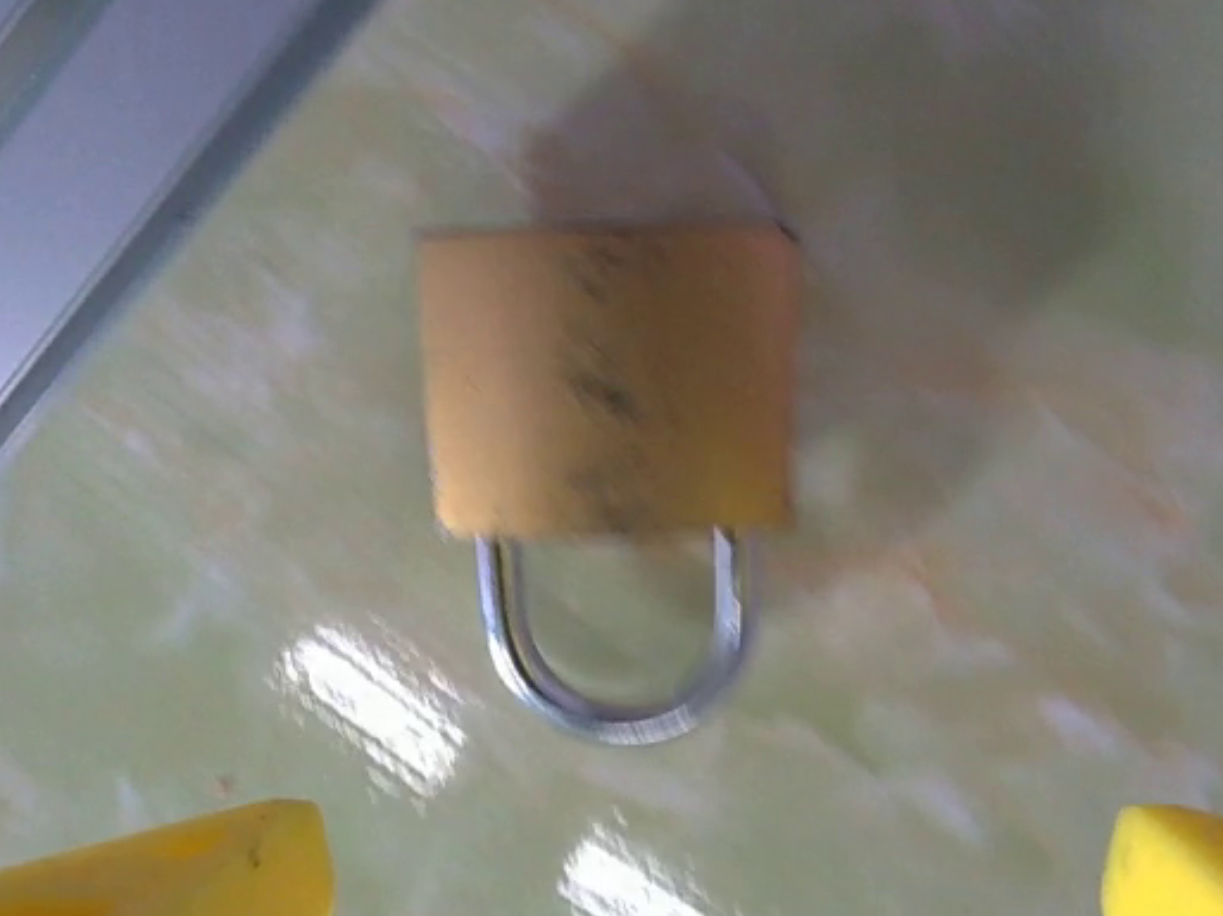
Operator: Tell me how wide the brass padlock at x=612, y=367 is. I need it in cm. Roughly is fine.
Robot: 5 cm.
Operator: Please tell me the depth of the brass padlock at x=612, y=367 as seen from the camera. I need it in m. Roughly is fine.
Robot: 0.11 m.
